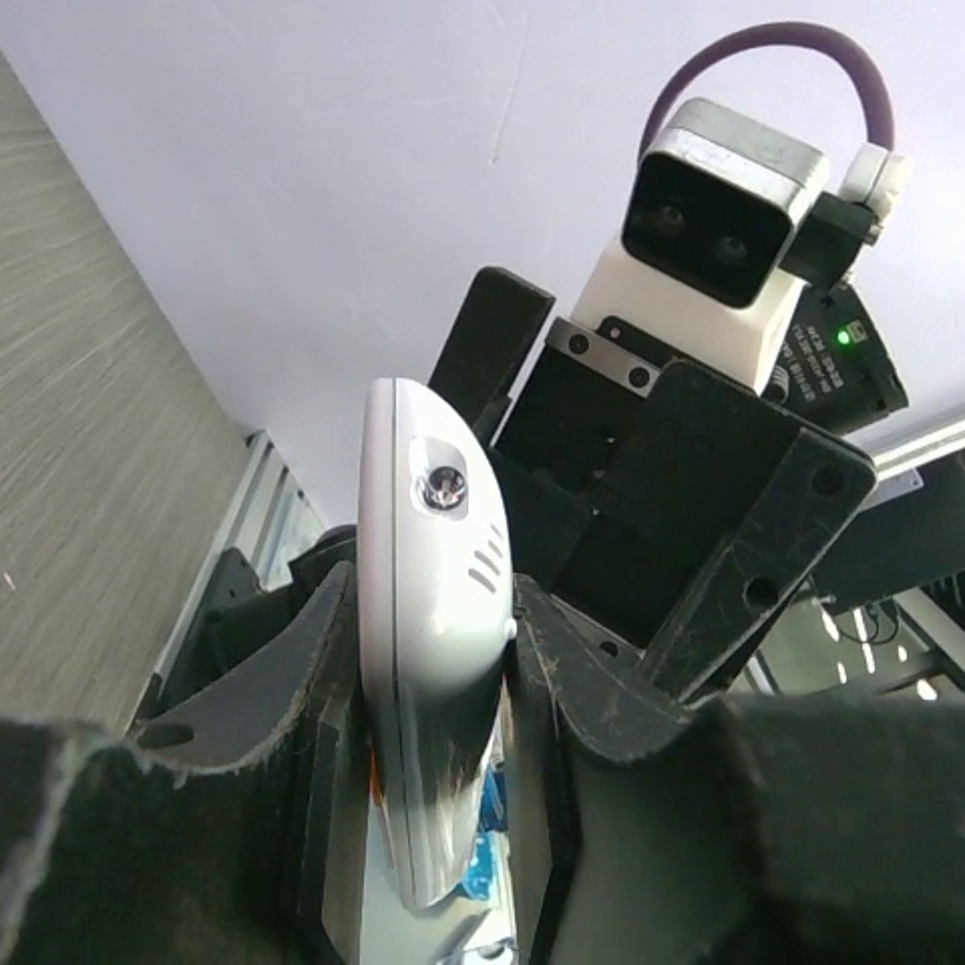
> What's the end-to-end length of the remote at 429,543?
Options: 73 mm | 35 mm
73 mm
